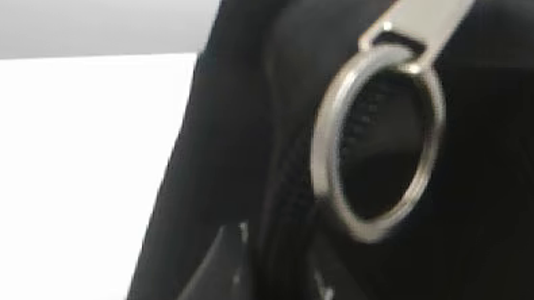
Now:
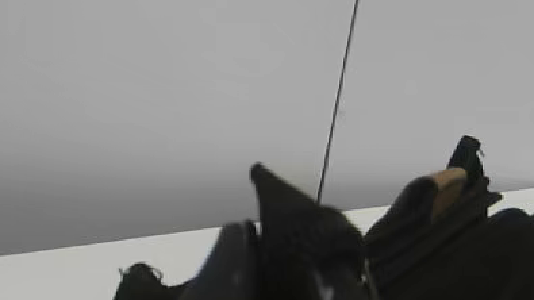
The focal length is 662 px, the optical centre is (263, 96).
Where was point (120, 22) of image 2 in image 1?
out of view
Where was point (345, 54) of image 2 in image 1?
out of view
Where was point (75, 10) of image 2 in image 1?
out of view
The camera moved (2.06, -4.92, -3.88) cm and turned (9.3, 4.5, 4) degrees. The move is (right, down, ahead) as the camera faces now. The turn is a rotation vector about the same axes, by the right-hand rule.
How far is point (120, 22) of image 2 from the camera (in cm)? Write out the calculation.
Match in image 1: out of view, so can't triangulate
Depth ~ 56.7 cm
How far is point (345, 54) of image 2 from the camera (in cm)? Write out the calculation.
Match in image 1: out of view, so can't triangulate
Depth ~ 66.4 cm
